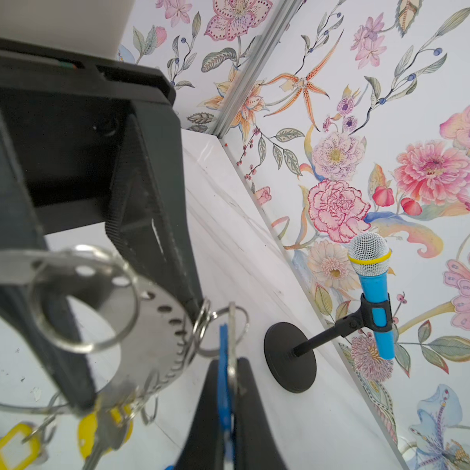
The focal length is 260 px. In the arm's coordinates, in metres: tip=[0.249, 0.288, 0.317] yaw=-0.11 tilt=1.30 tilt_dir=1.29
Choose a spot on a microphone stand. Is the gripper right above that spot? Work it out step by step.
Microphone stand: at (289, 356)
Going straight down, the gripper lands at: (77, 461)
Offset right in the image: about 0.310 m
Offset up in the image: about 0.146 m
Image right, in the arm's axes = (cos(yaw), sin(yaw)) = (cos(-0.11), sin(-0.11)) = (0.994, -0.110)
Image up, in the arm's axes = (-sin(yaw), cos(yaw)) = (0.110, 0.994)
Move = offset right * image right + offset up * image up = 0.310 * (0.994, -0.110) + 0.146 * (0.110, 0.994) = (0.324, 0.111) m
Target = tip + move = (0.249, 0.288) + (0.324, 0.111) = (0.573, 0.399) m
Length of the move = sqrt(0.324^2 + 0.111^2) = 0.342 m
Lined up (within 0.02 m)? 0.342 >= 0.02, so no
